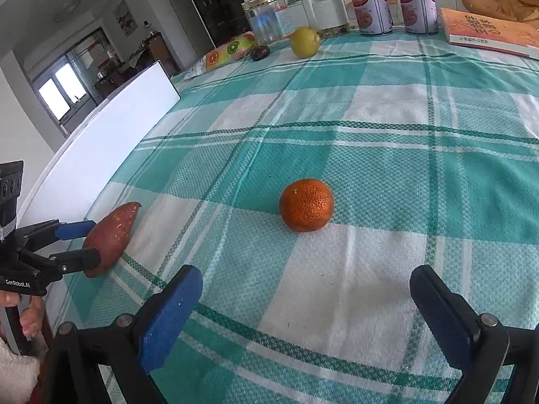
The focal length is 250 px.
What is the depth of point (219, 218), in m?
0.180
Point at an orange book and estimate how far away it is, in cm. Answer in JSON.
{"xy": [466, 29], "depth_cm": 25.4}
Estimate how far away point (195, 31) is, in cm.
333.0
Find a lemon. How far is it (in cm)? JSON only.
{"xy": [304, 40], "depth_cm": 32.8}
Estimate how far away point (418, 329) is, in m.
0.095
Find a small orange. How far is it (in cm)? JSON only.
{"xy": [306, 204], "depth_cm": 13.4}
